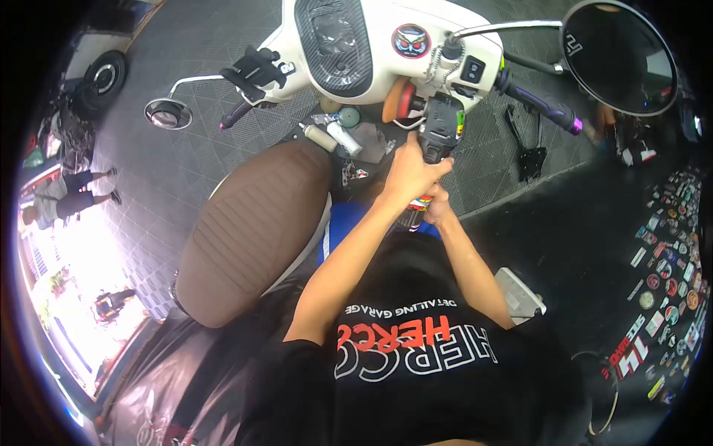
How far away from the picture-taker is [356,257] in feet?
1.132

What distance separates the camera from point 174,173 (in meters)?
1.274

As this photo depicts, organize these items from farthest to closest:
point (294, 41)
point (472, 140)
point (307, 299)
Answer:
point (472, 140) > point (307, 299) > point (294, 41)

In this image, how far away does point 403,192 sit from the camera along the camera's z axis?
0.351 meters

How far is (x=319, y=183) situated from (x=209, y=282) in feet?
1.569

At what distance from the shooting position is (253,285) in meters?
0.624

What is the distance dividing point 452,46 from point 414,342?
347 mm

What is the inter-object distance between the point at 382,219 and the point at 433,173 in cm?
11.5

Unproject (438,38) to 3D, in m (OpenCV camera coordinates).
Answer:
(0.081, -0.221, 0.187)

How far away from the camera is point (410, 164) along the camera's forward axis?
353mm

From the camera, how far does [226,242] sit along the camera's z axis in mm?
593

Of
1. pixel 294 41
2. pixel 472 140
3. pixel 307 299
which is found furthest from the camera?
pixel 472 140

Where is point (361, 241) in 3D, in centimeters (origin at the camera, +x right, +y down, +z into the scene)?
(-1.1, 1.9, 34.8)

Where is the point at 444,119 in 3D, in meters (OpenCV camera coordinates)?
(0.119, -0.172, 0.316)

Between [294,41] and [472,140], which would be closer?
[294,41]

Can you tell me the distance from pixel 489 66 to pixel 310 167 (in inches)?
20.89

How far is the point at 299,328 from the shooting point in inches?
12.00

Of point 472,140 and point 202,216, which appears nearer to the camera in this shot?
point 202,216

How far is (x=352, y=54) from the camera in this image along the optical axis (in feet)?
0.774

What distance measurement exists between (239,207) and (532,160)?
64.18 inches

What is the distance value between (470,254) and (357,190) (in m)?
0.695

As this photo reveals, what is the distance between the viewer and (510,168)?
124.6 centimetres
